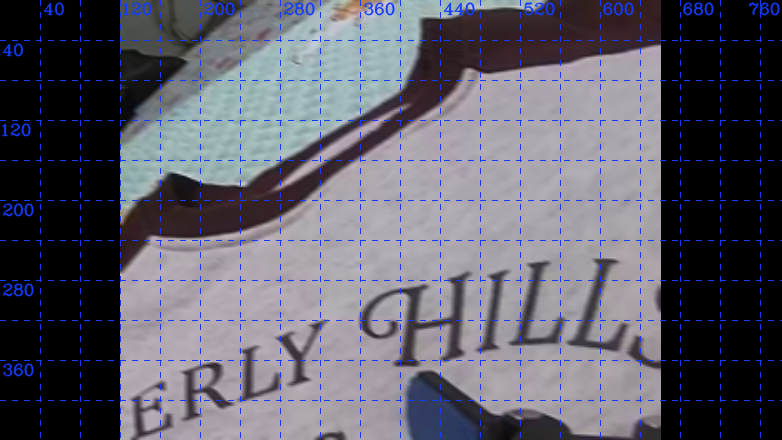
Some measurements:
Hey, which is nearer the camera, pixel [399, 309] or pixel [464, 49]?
Pixel [399, 309], it seems.

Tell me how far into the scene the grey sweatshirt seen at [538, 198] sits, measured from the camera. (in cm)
It's about 16.3 cm away.

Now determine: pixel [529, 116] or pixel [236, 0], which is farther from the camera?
Looks like pixel [236, 0].

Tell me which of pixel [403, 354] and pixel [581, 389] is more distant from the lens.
The farther one is pixel [403, 354].

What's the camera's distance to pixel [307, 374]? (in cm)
Its depth is about 15.3 cm.

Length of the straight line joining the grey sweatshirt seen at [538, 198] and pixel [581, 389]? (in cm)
Around 6.3 cm, point to point.

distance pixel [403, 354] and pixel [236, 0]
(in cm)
Somewhere around 231.6 cm.

